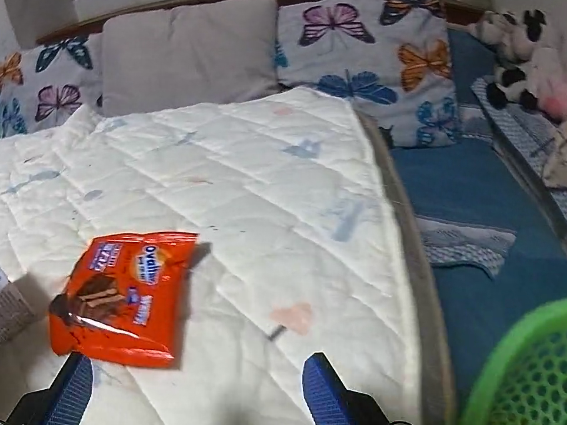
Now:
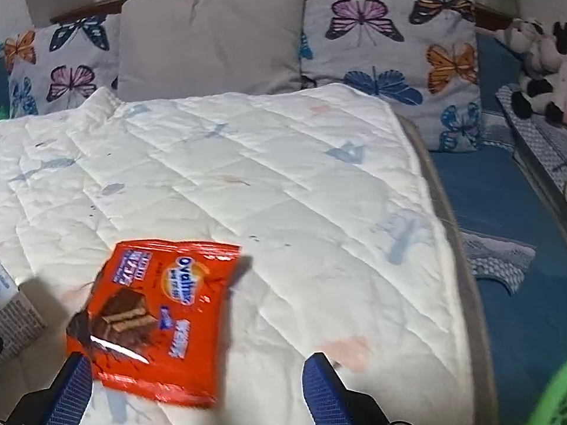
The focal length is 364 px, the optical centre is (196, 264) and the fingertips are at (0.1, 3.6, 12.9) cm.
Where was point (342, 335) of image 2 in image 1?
[287, 303]
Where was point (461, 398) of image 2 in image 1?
[406, 355]
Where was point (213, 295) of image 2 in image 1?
[172, 275]
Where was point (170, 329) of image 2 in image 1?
[136, 303]
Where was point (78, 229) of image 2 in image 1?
[62, 231]
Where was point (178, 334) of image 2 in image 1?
[142, 307]
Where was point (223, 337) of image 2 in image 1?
[181, 308]
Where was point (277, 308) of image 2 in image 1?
[232, 284]
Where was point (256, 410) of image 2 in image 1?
[210, 368]
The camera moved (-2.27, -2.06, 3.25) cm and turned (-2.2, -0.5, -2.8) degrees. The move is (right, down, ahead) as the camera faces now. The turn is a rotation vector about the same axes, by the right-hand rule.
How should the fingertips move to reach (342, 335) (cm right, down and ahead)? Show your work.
Same point in image 1: (287, 303)
Lens distortion: too large to triangulate
Depth by eye ≈ 18.9 cm
Right of the camera ≈ 8.1 cm
Down from the camera ≈ 4.0 cm
From the fingertips = (right, down, depth) - fingertips = (8.1, 4.0, 18.9) - (0.1, 3.6, 12.9) = (8.0, 0.4, 6.0) cm
Is that point where the fingertips would close? no
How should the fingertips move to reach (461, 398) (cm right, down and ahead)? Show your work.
Same point in image 1: (406, 355)
Lens distortion: too large to triangulate
Depth by eye ≈ 14.7 cm
Right of the camera ≈ 14.2 cm
Down from the camera ≈ 7.2 cm
From the fingertips = (right, down, depth) - fingertips = (14.2, 7.2, 14.7) - (0.1, 3.6, 12.9) = (14.1, 3.6, 1.8) cm
Is that point where the fingertips would close? no
